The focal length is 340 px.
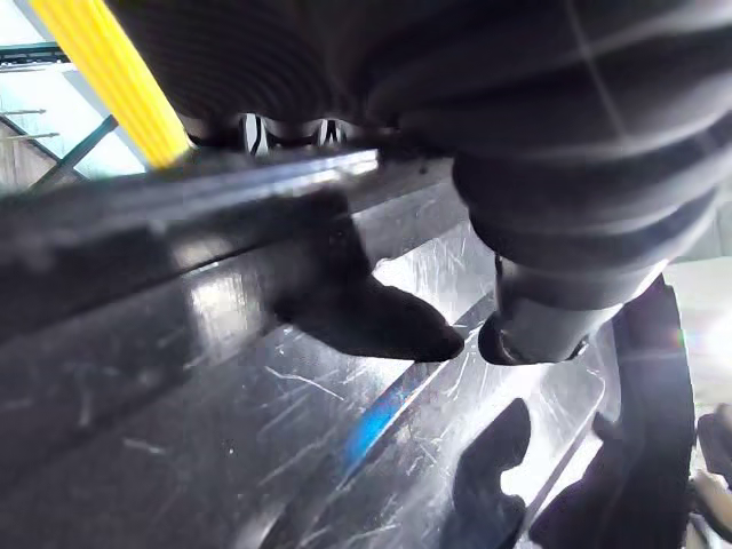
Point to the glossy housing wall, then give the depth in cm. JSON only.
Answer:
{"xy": [286, 434], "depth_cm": 9.9}

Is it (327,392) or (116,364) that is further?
(327,392)

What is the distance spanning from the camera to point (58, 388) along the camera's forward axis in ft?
0.234

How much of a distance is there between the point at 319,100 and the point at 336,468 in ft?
0.329

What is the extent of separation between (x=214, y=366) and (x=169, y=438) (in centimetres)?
1.8

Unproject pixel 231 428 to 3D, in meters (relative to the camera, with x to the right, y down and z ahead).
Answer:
(-0.037, 0.037, 0.091)

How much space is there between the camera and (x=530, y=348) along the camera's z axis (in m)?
0.096

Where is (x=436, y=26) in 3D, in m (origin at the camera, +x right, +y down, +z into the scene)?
(0.008, -0.035, 0.047)

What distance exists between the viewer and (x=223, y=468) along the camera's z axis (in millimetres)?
90

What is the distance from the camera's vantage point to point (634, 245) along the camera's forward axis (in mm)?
59

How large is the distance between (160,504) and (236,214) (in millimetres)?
70

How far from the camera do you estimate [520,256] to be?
70mm

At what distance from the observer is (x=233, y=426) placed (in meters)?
0.091

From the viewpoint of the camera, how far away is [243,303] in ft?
0.304

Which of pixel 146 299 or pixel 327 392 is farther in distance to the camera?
pixel 327 392

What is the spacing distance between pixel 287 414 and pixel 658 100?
0.335ft

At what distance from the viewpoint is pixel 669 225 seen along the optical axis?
58 millimetres

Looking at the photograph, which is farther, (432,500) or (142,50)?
(432,500)
